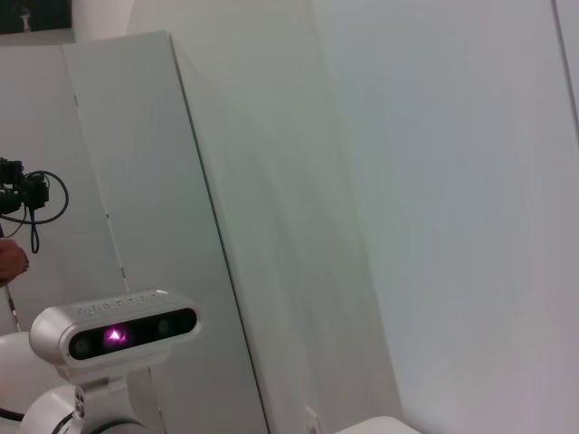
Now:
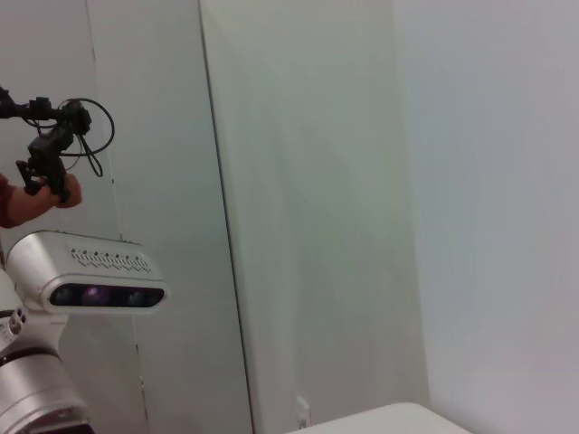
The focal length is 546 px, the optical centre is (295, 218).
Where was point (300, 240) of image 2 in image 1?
[289, 261]
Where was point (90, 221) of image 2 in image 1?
[93, 260]
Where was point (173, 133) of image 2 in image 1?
[161, 167]
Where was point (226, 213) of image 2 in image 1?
[221, 237]
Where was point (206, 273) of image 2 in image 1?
[208, 296]
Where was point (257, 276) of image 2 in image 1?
[256, 295]
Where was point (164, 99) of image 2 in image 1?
[148, 137]
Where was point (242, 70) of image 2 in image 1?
[217, 104]
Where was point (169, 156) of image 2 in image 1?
[160, 190]
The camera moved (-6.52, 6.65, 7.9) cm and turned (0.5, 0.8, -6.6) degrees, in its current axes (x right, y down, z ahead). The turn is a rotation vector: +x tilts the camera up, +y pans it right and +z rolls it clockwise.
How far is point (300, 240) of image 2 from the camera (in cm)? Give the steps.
In image 1: (289, 261)
Lens distortion: small
With the camera's turn undone = (289, 261) rotated by (-0.5, -0.8, 6.6) degrees = (276, 264)
Shift in x = 276 - 300 = -24 px
Pixels from centre = 276 - 295 = -19 px
Depth = (focal length · move right - pixels from centre · move ahead) / shift = (546 · (-6.52) - (-19) · 7.9) / (-24) = (-3559.92 - (-150.1)) / (-24) = -3409.82 / (-24) = 142.1 cm
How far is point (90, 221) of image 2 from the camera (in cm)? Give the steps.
In image 1: (93, 260)
Lens distortion: small
With the camera's turn undone = (93, 260) rotated by (-0.5, -0.8, 6.6) degrees = (80, 241)
Shift in y = 241 - 221 = 20 px
Pixels from centre = 241 - 218 = 23 px
Depth = (focal length · move down - pixels from centre · move ahead) / shift = (546 · 6.65 - 23 · 7.9) / 20 = (3630.9 - 181.7) / 20 = 3449.2 / 20 = 172.5 cm
